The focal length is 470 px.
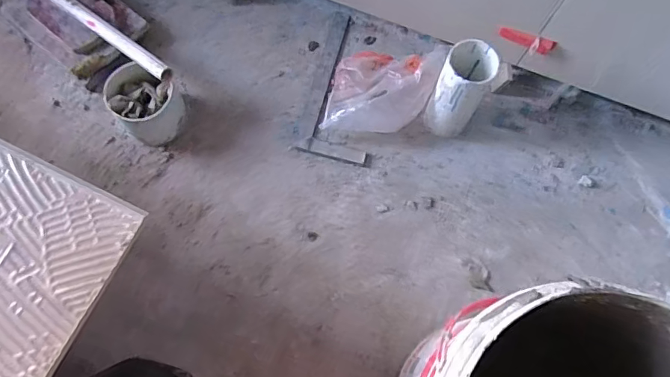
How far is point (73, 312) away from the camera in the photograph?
1.278 ft

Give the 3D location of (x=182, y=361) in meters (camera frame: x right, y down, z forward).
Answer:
(-0.233, 0.265, 0.709)

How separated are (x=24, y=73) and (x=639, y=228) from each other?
112.1 centimetres

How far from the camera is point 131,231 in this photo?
417 mm

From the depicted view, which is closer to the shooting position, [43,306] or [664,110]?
[43,306]

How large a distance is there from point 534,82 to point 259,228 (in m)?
0.55

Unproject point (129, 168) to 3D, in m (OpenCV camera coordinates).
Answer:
(-0.353, -0.035, 0.805)

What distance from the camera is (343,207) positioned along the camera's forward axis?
0.81m

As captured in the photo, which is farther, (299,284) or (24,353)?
(299,284)

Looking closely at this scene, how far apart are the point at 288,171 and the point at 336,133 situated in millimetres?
113

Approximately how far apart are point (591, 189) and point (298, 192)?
0.51m

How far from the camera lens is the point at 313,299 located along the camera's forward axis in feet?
2.46

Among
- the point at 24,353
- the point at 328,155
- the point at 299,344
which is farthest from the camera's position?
the point at 328,155

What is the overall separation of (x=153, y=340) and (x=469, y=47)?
65.6 cm

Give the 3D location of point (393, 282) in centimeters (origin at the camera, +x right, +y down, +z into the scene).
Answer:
(9.5, 15.3, 76.5)

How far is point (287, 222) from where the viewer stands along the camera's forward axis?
0.79 meters

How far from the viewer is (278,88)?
2.879 ft

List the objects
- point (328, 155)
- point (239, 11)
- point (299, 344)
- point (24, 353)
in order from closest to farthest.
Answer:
point (24, 353)
point (299, 344)
point (328, 155)
point (239, 11)

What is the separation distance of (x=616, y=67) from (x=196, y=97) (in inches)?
28.11

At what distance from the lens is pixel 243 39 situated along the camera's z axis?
2.946ft

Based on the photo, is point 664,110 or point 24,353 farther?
point 664,110

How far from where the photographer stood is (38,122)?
2.750 feet

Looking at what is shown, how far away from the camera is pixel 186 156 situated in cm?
82.3
